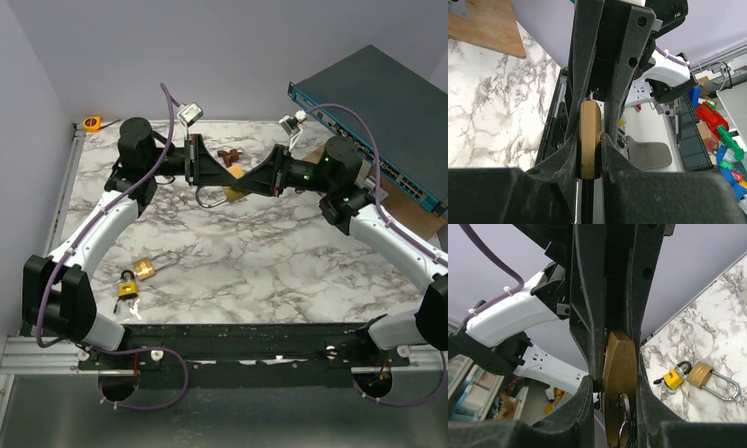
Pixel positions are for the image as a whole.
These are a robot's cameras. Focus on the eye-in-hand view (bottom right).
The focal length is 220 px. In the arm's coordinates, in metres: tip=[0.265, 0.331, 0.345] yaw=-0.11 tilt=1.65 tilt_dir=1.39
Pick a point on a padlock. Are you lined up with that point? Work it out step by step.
Padlock: pixel (620, 364)
Going straight down, the gripper lands at: (619, 380)
Gap right in the picture ≈ 0.022 m
Gap up in the picture ≈ -0.013 m (as if seen from straight overhead; perspective puts the point's pixel above the landing spot)
Picture right, in the arm's axes = (cos(yaw), sin(yaw)) = (cos(-0.11), sin(-0.11)) = (0.994, -0.110)
Picture up, in the arm's axes = (-sin(yaw), cos(yaw)) = (0.110, 0.994)
Move = gap right · picture right + gap up · picture up = 0.022 · (0.994, -0.110) + (-0.013) · (0.110, 0.994) = (0.020, -0.015) m
New position = tip + move = (0.265, 0.331) + (0.020, -0.015) = (0.285, 0.316) m
Length of the move = √(0.020² + (-0.015)²) = 0.025 m
Lined up (within 0.02 m)? 0.025 ≥ 0.02, so no
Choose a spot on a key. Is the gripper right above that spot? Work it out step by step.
Key: pixel (623, 405)
Going straight down, the gripper lands at: (619, 380)
Gap right in the picture ≈ 0.010 m
Gap up in the picture ≈ -0.027 m
Picture right, in the arm's axes = (cos(yaw), sin(yaw)) = (cos(-0.11), sin(-0.11)) = (0.994, -0.110)
Picture up, in the arm's axes = (-sin(yaw), cos(yaw)) = (0.110, 0.994)
Move = gap right · picture right + gap up · picture up = 0.010 · (0.994, -0.110) + (-0.027) · (0.110, 0.994) = (0.007, -0.028) m
New position = tip + move = (0.265, 0.331) + (0.007, -0.028) = (0.272, 0.303) m
Length of the move = √(0.007² + (-0.028)²) = 0.029 m
Lined up (within 0.02 m)? 0.029 ≥ 0.02, so no
